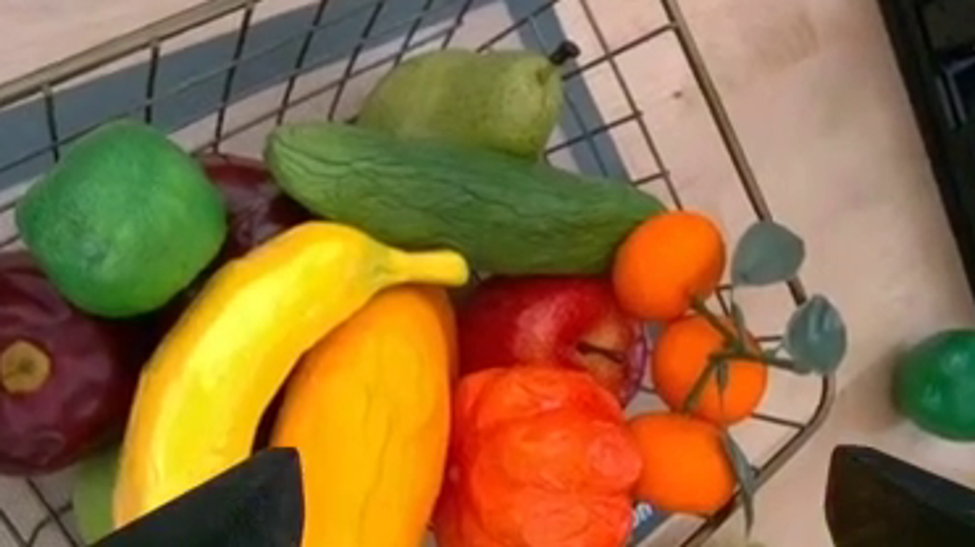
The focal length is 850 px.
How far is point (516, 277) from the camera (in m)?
0.33
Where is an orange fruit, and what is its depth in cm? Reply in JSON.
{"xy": [668, 264], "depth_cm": 30.8}
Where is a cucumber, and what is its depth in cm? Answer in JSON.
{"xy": [540, 222], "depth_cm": 29.8}
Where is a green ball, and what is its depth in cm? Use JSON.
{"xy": [965, 372], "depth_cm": 49.5}
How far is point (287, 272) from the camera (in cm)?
24.1
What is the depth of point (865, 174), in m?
0.54
